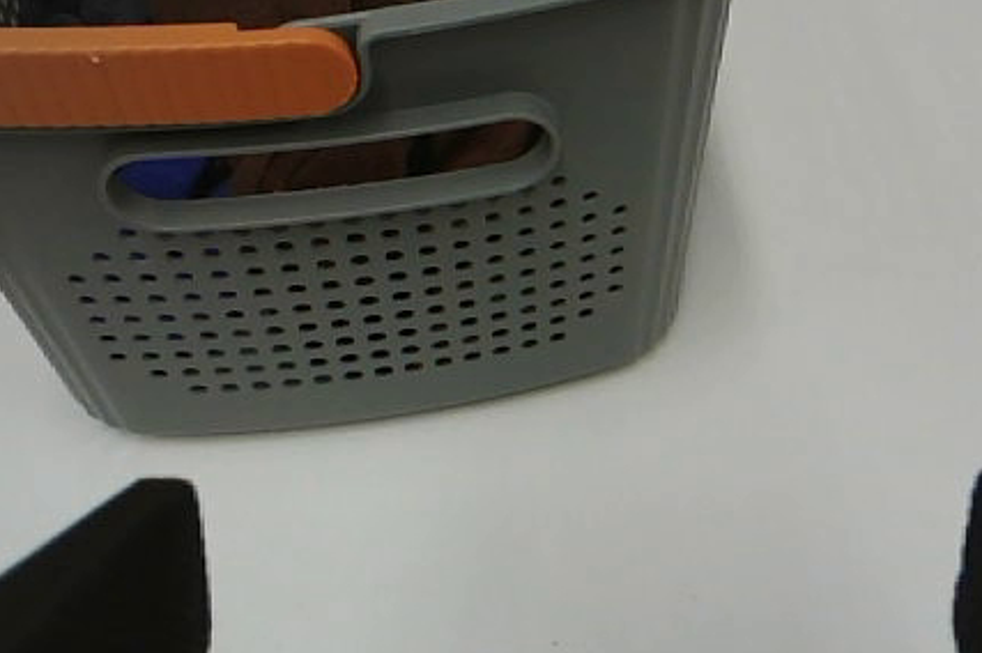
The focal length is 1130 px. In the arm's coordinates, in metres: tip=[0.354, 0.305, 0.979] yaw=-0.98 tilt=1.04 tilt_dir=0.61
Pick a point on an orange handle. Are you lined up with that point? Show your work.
Orange handle: at (106, 67)
Spot straight below the gripper: below the image
Offset right in the image: about -0.109 m
Offset up in the image: about 0.148 m
Image right, in the arm's axes = (cos(yaw), sin(yaw)) = (cos(-0.98), sin(-0.98)) = (0.557, -0.830)
Image up, in the arm's axes = (-sin(yaw), cos(yaw)) = (0.830, 0.557)
Move = offset right * image right + offset up * image up = -0.109 * (0.557, -0.830) + 0.148 * (0.830, 0.557) = (0.062, 0.173) m
Target = tip + move = (0.354, 0.305) + (0.062, 0.173) = (0.416, 0.478) m
Length of the move = sqrt(0.062^2 + 0.173^2) = 0.184 m
Lined up (within 0.02 m)? 0.184 >= 0.02, so no
